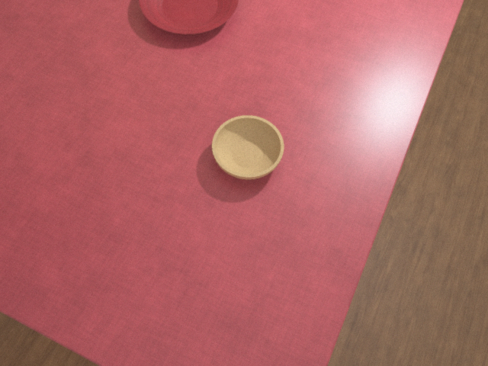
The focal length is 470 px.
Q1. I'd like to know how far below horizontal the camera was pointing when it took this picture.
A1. Roughly 64°.

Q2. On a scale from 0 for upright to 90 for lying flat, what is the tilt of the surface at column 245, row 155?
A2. Roughly 90°.

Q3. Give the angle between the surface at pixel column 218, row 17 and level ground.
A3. Roughly 28°.

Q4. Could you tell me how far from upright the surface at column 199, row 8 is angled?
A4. Roughly 90°.

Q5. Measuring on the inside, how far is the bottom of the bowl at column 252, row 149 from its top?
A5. Roughly 2.7 centimeters.

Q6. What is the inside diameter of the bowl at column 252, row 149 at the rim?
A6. Roughly 10.1 centimeters.

